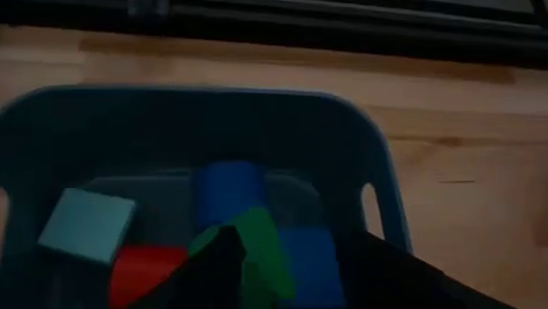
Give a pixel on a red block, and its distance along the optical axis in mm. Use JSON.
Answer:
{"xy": [141, 272], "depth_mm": 150}

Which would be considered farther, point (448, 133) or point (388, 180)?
point (448, 133)

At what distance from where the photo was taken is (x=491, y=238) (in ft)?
0.710

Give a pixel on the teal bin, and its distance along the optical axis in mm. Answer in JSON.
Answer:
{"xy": [179, 98], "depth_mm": 153}

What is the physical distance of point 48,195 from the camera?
16.3cm

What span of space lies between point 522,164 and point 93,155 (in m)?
0.256

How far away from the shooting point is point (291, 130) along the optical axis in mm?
176

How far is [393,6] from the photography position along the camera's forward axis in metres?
0.264

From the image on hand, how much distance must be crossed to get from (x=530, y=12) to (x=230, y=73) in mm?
237

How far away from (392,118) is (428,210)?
62 millimetres

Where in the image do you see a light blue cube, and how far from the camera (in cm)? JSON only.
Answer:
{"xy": [88, 226], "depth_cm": 15.7}

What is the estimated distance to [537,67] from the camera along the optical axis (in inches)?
11.18

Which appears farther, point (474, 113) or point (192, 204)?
point (474, 113)

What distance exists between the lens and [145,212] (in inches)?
7.13

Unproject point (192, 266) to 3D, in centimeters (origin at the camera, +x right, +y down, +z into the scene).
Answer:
(-1.6, 2.3, 7.4)

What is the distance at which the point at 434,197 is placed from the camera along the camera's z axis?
0.221 m

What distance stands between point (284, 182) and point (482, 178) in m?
0.128

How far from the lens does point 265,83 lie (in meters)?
0.234

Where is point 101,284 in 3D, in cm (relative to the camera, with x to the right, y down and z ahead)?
(-7.8, 5.9, 16.2)

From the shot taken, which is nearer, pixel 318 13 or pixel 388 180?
pixel 388 180

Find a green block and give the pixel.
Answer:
(265, 254)
